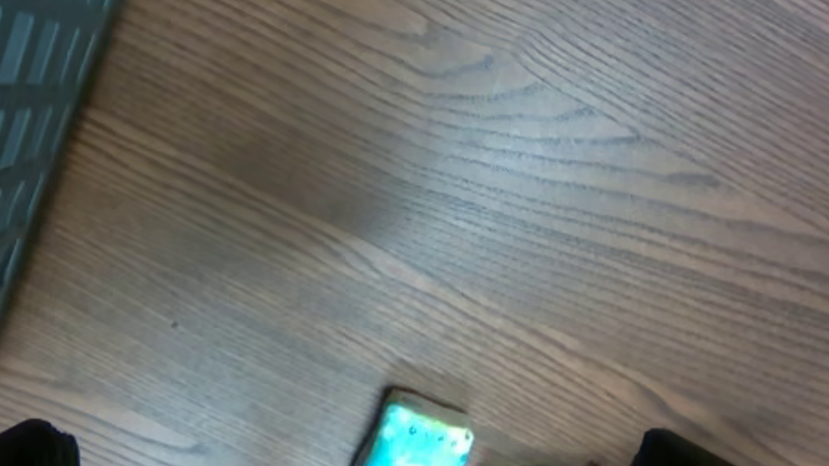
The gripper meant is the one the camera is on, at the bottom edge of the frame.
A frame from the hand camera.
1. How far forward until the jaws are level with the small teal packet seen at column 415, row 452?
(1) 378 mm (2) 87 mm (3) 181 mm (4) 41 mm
(3) 181 mm
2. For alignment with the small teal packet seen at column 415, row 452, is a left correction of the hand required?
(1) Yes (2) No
(2) No
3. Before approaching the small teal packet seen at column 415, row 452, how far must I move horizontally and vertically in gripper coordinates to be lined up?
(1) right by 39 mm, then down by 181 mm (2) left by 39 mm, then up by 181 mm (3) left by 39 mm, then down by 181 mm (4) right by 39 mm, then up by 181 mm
(1) right by 39 mm, then down by 181 mm
